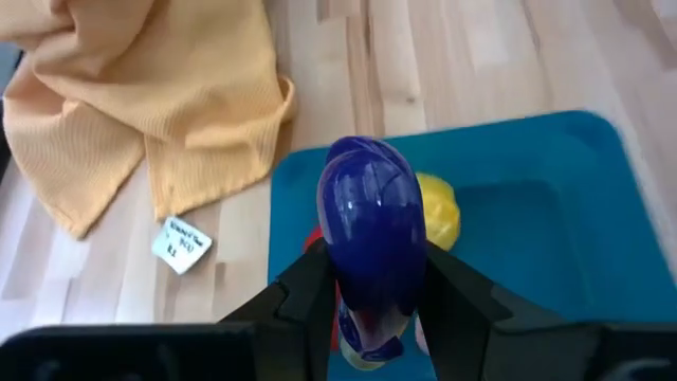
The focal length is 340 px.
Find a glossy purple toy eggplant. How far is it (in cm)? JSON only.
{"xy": [370, 202], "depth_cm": 8.0}
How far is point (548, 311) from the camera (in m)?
0.061
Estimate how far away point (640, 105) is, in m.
0.244
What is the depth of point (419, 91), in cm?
29.3
